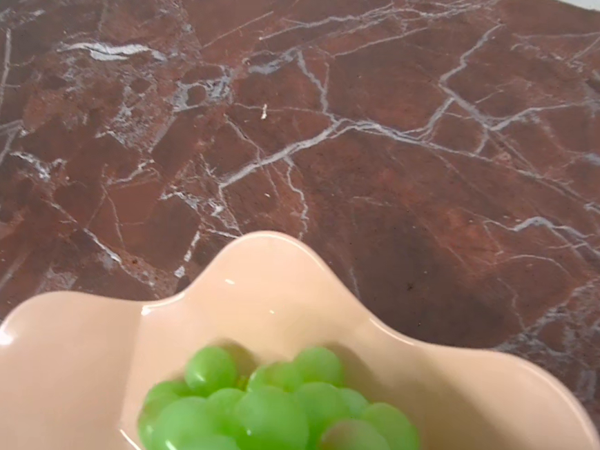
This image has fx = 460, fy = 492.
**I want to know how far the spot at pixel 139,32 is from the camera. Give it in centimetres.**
39.4 centimetres

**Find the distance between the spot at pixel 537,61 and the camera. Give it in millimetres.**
266 millimetres

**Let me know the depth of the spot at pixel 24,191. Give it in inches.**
12.7 inches

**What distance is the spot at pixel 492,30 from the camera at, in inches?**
11.3 inches

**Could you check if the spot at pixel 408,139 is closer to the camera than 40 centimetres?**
yes

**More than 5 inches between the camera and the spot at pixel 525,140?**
yes

